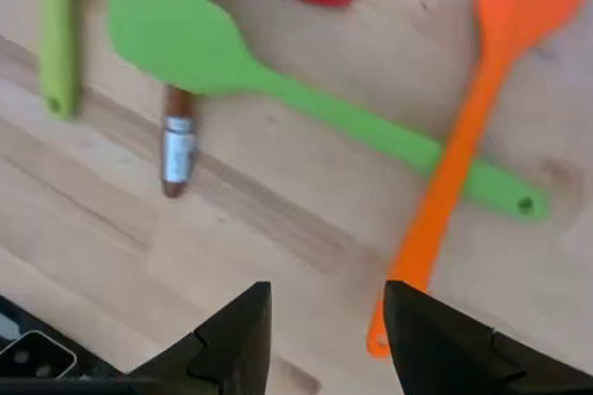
Suppose the robot picks up the orange spatula @ (x=443, y=202), then the green spatula @ (x=262, y=75). Which way does its hand move between the picks, left or right? Answer: Left.
If you swept your eyes down from the top edge of the picture, which of the green spatula @ (x=262, y=75) or the orange spatula @ (x=443, y=202) would you come to first? Answer: The green spatula.
In the camera image, the orange spatula @ (x=443, y=202) is present on which side of the green spatula @ (x=262, y=75): left or right? Answer: Right.
